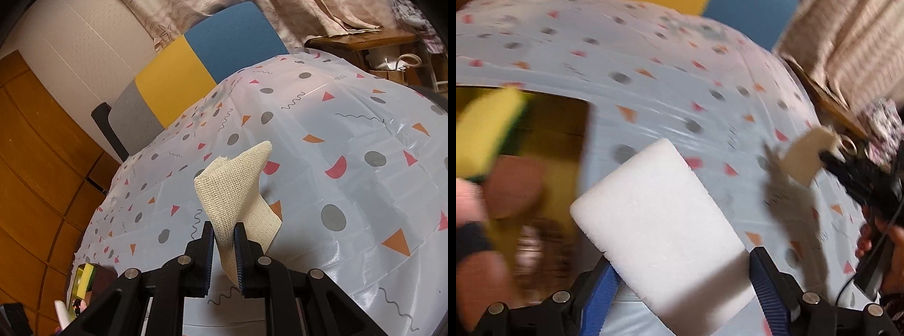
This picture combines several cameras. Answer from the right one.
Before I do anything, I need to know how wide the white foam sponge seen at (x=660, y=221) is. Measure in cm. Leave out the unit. 5.5
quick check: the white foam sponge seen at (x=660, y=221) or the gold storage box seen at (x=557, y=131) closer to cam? white foam sponge
